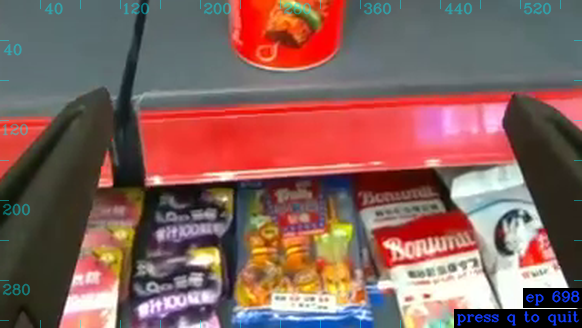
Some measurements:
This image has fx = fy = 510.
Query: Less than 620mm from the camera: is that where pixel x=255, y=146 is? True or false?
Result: true
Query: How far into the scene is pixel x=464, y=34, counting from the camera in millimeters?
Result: 307
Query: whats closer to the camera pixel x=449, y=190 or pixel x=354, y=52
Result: pixel x=354, y=52
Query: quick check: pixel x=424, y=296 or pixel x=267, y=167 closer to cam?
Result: pixel x=267, y=167
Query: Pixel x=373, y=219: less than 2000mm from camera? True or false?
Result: true
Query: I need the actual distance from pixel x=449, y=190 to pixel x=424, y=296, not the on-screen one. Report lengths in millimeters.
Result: 150
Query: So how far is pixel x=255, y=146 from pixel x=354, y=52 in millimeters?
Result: 82
